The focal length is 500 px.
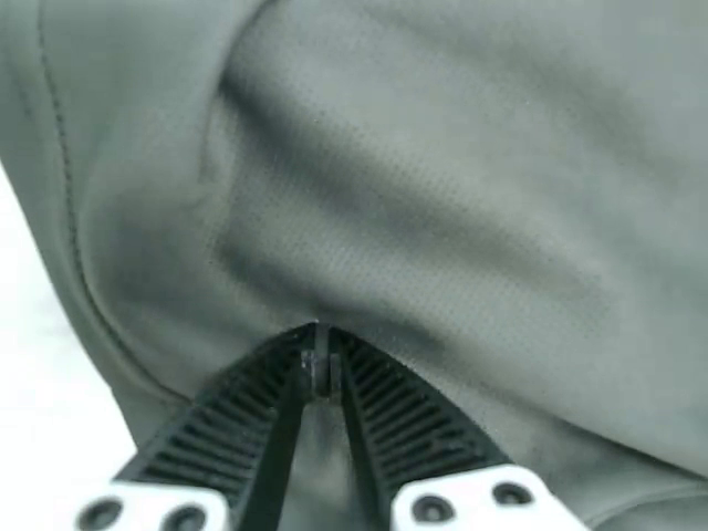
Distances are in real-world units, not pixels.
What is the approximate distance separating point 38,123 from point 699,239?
139 millimetres

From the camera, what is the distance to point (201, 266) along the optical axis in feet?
0.342

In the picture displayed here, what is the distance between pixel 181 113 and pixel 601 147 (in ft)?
0.269

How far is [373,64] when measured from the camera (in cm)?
9.1

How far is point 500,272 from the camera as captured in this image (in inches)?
4.10

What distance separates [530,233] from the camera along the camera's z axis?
0.325 feet

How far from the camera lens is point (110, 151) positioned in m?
0.094

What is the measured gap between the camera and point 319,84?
0.289 ft

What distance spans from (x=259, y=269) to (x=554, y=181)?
0.063 meters

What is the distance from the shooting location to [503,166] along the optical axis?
0.321 feet

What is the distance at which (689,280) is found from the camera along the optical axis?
11.3 centimetres

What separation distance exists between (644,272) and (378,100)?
71mm

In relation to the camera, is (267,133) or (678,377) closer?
(267,133)

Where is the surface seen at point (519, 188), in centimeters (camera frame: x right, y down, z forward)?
(3.3, -1.5, 9.9)

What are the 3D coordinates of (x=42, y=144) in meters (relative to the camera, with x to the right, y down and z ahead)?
(-0.061, -0.024, 0.099)

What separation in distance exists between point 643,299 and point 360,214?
6.8 cm

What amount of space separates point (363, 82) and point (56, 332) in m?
0.090

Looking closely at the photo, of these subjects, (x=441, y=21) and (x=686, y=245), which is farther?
(x=686, y=245)

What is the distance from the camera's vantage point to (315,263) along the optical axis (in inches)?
3.97

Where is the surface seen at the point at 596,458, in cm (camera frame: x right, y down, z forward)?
(6.6, 5.2, 13.6)
